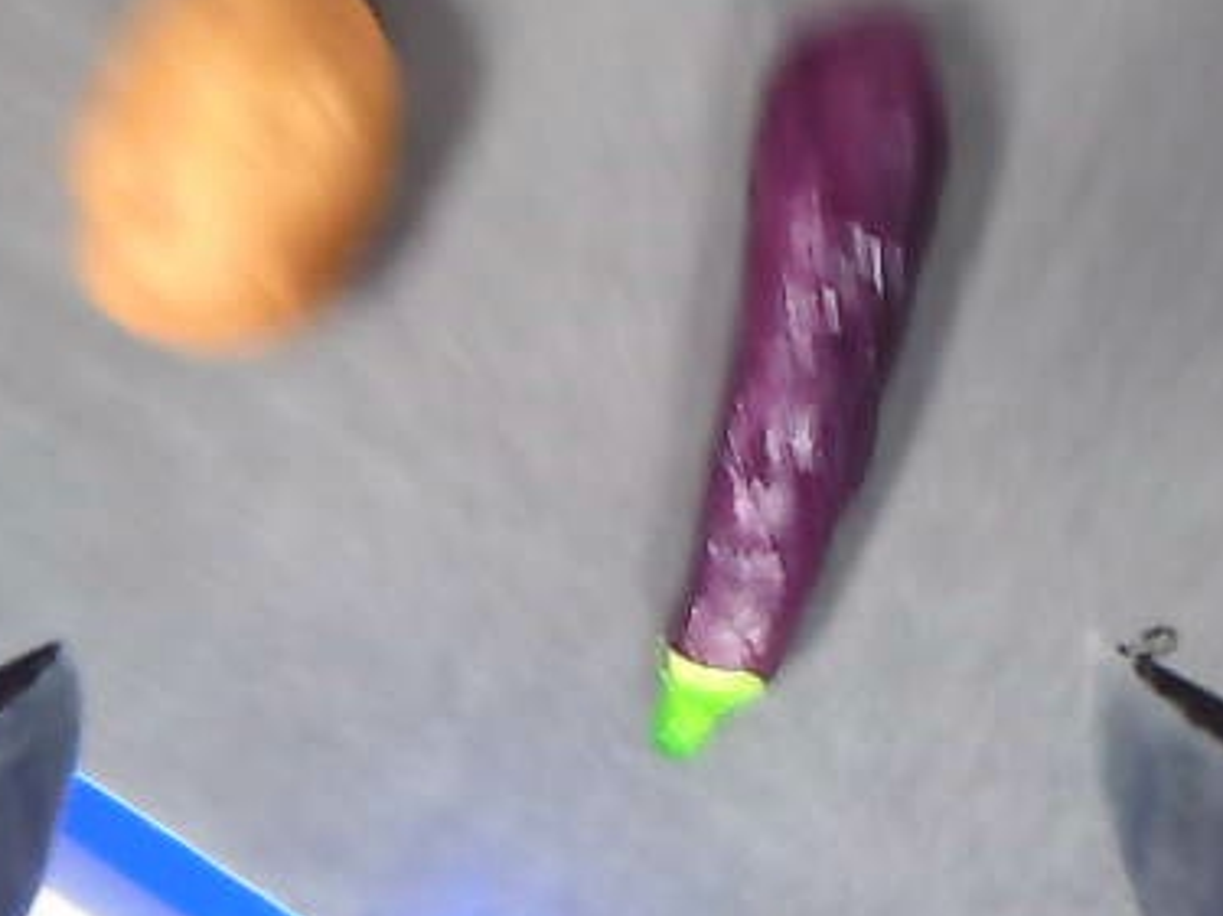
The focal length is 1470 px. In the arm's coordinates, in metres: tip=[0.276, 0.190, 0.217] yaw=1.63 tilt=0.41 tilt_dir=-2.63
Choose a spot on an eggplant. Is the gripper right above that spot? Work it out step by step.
Eggplant: pixel (849, 158)
Going straight down, the gripper lands at: (755, 518)
Gap right in the picture ≈ 0.018 m
Gap up in the picture ≈ 0.074 m
Picture right, in the arm's axes = (cos(yaw), sin(yaw)) = (cos(1.63), sin(1.63)) = (-0.059, 0.998)
Picture up, in the arm's axes = (-sin(yaw), cos(yaw)) = (-0.998, -0.059)
Move = gap right · picture right + gap up · picture up = 0.018 · (-0.059, 0.998) + 0.074 · (-0.998, -0.059) = (-0.075, 0.014) m
New position = tip + move = (0.276, 0.190) + (-0.075, 0.014) = (0.201, 0.204) m
Distance to move = √((-0.075)² + 0.014²) = 0.076 m
Lined up (within 0.02 m)? 0.076 ≥ 0.02, so no
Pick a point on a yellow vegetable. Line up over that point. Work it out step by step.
Yellow vegetable: pixel (233, 177)
Going straight down, the gripper lands at: (755, 518)
Gap right in the picture ≈ -0.107 m
Gap up in the picture ≈ 0.070 m
Picture right, in the arm's axes = (cos(yaw), sin(yaw)) = (cos(1.63), sin(1.63)) = (-0.059, 0.998)
Picture up, in the arm's axes = (-sin(yaw), cos(yaw)) = (-0.998, -0.059)
Move = gap right · picture right + gap up · picture up = -0.107 · (-0.059, 0.998) + 0.070 · (-0.998, -0.059) = (-0.064, -0.111) m
New position = tip + move = (0.276, 0.190) + (-0.064, -0.111) = (0.212, 0.079) m
Distance to move = √((-0.064)² + (-0.111)²) = 0.128 m
Already lined up (within 0.02 m)? 0.128 ≥ 0.02, so no
